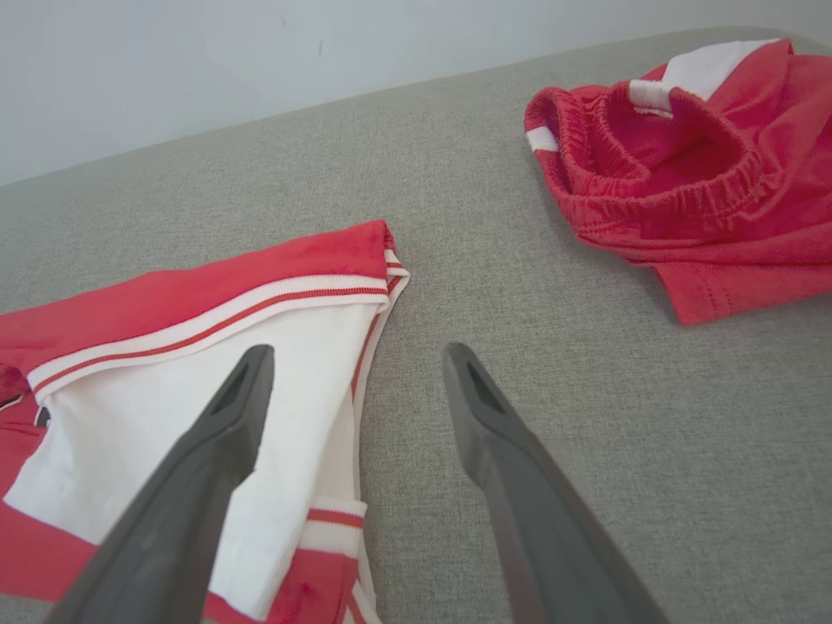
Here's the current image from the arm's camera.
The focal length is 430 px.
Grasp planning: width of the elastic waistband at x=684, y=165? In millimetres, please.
92 mm
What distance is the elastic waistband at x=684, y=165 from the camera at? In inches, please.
7.4 in
